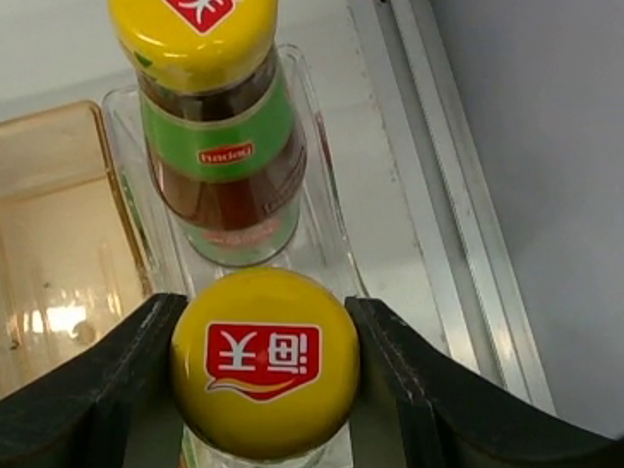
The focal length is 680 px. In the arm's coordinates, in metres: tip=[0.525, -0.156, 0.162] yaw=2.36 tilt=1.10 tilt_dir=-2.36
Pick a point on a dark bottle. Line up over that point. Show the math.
Dark bottle: pixel (288, 408)
Where the gripper would land: (265, 311)
Error right in the image ≈ 0.003 m
Error up in the image ≈ -0.019 m
Image right, in the arm's axes = (cos(yaw), sin(yaw)) = (cos(2.36), sin(2.36)) = (-0.710, 0.704)
Image up, in the arm's axes = (-sin(yaw), cos(yaw)) = (-0.704, -0.710)
Move = error right × image right + error up × image up = 0.003 × (-0.710, 0.704) + (-0.019) × (-0.704, -0.710) = (0.011, 0.016) m
New position = tip + move = (0.525, -0.156) + (0.011, 0.016) = (0.536, -0.140) m
Distance to move = √(0.011² + 0.016²) = 0.019 m
Already lined up (within 0.02 m)? 0.019 < 0.02, so yes
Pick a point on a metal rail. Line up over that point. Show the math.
Metal rail: pixel (408, 100)
Where the gripper would land: (265, 311)
Error right in the image ≈ 0.073 m
Error up in the image ≈ 0.126 m
Image right, in the arm's axes = (cos(yaw), sin(yaw)) = (cos(2.36), sin(2.36)) = (-0.710, 0.704)
Image up, in the arm's axes = (-sin(yaw), cos(yaw)) = (-0.704, -0.710)
Move = error right × image right + error up × image up = 0.073 × (-0.710, 0.704) + 0.126 × (-0.704, -0.710) = (-0.141, -0.038) m
New position = tip + move = (0.525, -0.156) + (-0.141, -0.038) = (0.384, -0.194) m
Distance to move = √((-0.141)² + (-0.038)²) = 0.146 m
Already lined up (within 0.02 m)? 0.146 ≥ 0.02, so no
